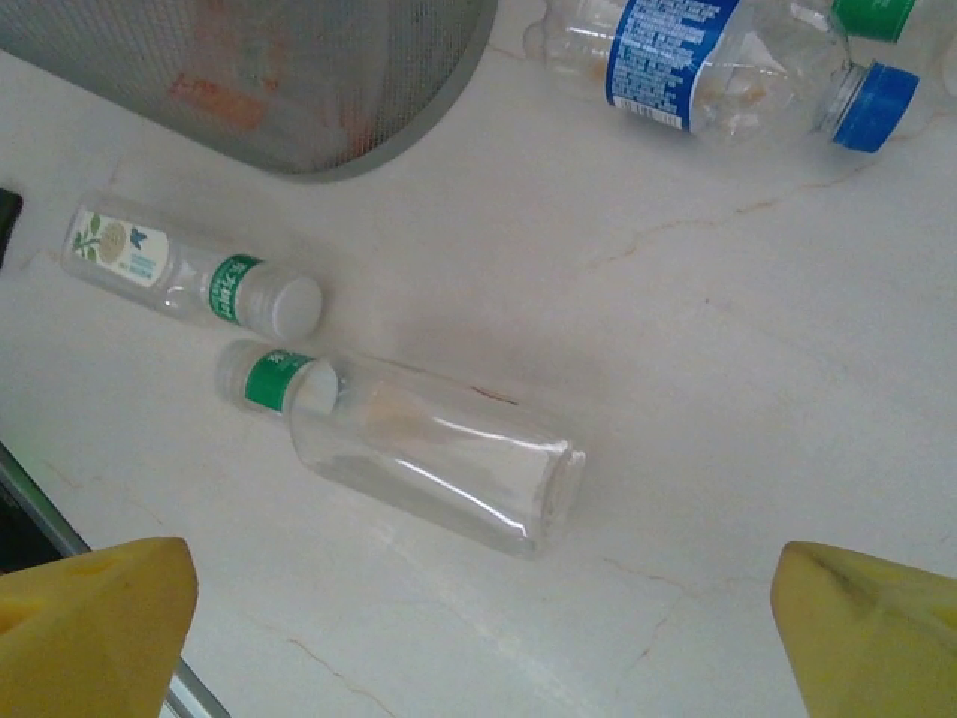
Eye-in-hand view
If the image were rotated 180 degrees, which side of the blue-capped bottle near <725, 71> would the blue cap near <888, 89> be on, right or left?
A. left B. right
A.
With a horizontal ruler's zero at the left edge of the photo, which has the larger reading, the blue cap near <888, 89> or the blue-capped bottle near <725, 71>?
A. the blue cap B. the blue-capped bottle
A.
